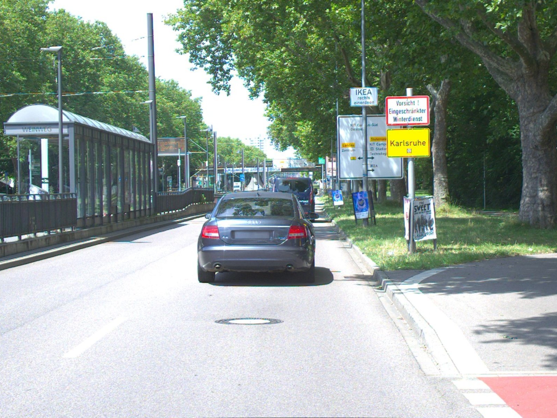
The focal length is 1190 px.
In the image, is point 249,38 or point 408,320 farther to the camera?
point 249,38

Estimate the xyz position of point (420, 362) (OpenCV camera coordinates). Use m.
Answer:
(1.28, 1.38, 10.75)

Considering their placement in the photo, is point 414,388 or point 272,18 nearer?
point 414,388

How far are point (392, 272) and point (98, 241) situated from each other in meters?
11.8

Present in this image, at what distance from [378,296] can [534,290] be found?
218cm

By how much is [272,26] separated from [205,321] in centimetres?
4437

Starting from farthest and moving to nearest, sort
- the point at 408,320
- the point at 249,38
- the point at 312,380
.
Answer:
1. the point at 249,38
2. the point at 408,320
3. the point at 312,380

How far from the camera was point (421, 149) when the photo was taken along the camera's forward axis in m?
25.0

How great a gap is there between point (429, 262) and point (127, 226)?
1745cm

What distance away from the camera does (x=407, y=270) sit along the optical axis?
20.0 metres

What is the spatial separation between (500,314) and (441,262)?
7.78 metres

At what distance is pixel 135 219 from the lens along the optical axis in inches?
1549

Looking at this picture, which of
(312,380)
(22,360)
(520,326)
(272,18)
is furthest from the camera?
(272,18)

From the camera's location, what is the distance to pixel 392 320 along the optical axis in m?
13.8

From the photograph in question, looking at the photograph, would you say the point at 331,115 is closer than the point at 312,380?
No

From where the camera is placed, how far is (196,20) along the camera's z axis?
66.3 m

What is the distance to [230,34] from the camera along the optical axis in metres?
67.7

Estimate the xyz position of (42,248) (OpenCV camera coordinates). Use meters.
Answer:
(-5.00, 0.84, 25.33)

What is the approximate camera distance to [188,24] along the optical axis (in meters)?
67.9

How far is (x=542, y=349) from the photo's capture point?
36.8 ft

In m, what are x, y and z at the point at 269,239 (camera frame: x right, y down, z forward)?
(-0.13, 0.44, 17.51)

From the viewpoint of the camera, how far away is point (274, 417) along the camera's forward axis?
7943mm

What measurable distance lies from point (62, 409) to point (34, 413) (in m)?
0.32
